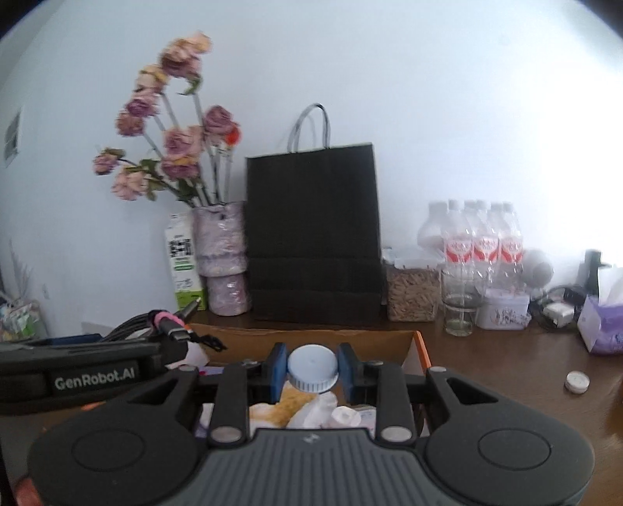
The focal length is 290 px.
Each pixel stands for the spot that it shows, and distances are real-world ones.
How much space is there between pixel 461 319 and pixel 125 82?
1.120 metres

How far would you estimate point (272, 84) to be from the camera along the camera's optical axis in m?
0.549

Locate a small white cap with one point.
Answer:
[576, 382]

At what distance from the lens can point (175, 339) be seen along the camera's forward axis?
149 millimetres

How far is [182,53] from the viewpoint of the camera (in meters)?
0.293

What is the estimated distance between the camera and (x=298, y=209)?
1.727 ft

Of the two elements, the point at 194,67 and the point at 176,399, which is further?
the point at 194,67

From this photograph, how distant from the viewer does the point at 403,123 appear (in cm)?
51.8

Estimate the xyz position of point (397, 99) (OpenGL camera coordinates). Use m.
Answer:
(0.180, 0.382, -0.502)

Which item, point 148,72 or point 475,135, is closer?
point 148,72

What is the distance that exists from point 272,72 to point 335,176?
32.9cm

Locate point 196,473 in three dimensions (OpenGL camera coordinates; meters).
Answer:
(-0.022, -0.036, -0.042)

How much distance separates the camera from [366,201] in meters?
0.478

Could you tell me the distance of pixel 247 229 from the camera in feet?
1.833

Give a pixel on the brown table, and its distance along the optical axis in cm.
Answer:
[506,362], 35.6 cm

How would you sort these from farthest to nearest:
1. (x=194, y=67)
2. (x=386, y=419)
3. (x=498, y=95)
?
(x=498, y=95) → (x=194, y=67) → (x=386, y=419)

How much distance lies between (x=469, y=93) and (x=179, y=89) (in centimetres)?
71.7

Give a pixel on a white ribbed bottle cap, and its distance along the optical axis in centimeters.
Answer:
(312,369), 12.8 centimeters

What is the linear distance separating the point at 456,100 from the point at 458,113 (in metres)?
0.030

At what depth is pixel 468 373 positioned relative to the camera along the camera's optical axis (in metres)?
0.353
